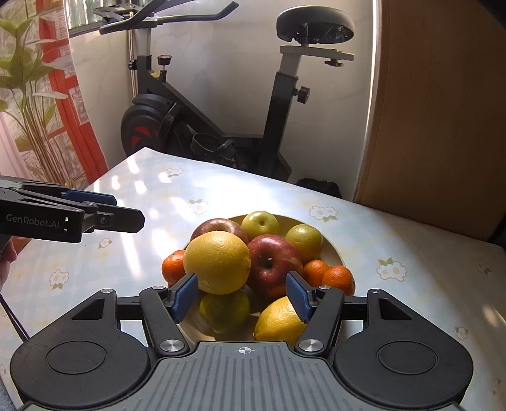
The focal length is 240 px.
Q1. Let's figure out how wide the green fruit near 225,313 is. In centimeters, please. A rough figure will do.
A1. 5 cm

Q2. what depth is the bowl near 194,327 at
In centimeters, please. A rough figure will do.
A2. 23 cm

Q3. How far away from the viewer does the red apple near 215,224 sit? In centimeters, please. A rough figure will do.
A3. 26 cm

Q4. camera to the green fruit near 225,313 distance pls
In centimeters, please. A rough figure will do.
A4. 21 cm

